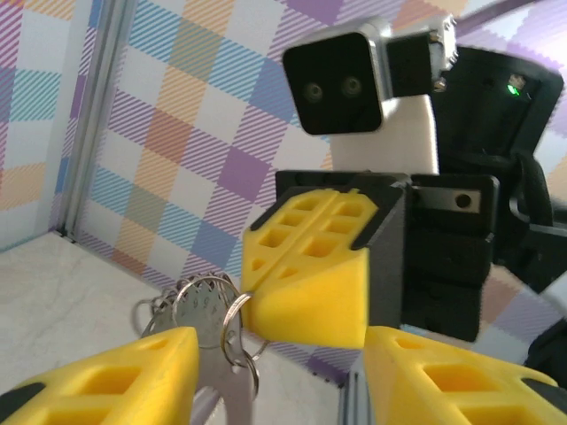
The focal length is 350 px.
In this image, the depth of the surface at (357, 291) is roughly 4.1 inches.
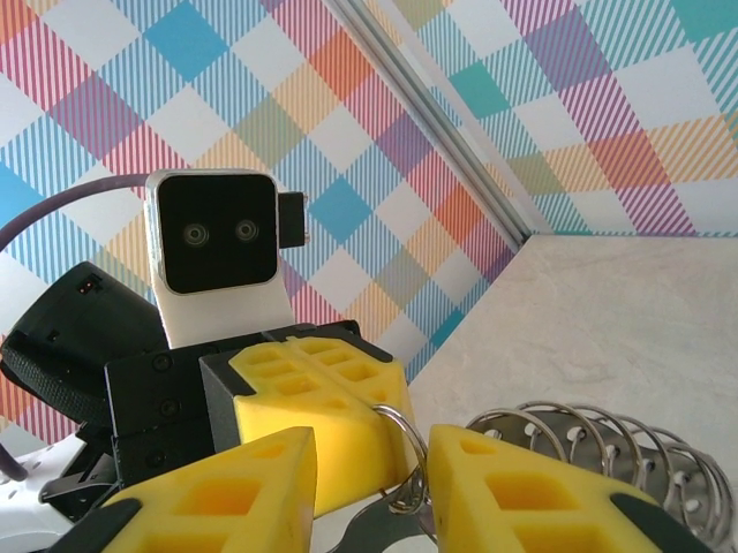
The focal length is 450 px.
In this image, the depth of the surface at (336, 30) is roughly 30.0 inches.
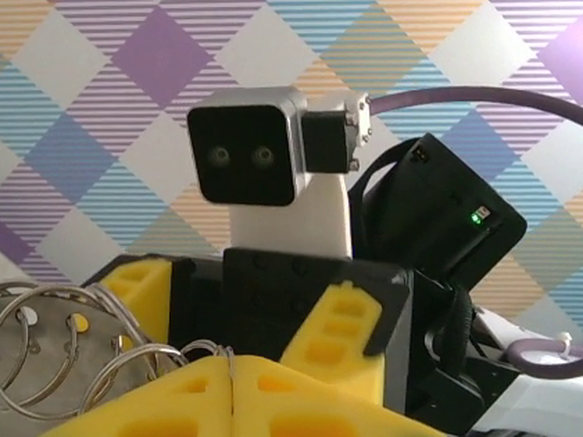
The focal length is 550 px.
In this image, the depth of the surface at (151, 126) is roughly 25.8 inches.
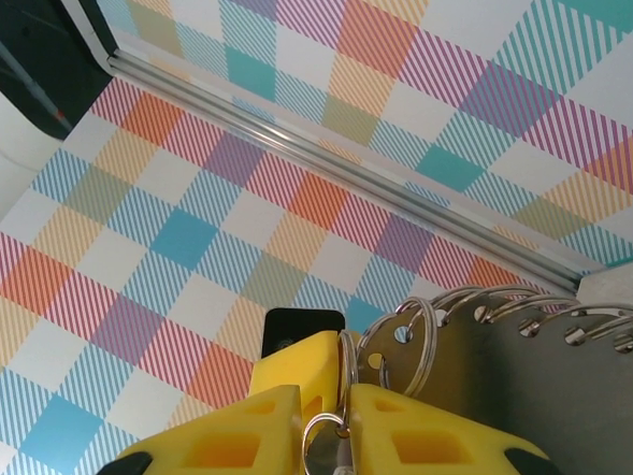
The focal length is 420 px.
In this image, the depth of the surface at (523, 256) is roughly 29.9 inches.
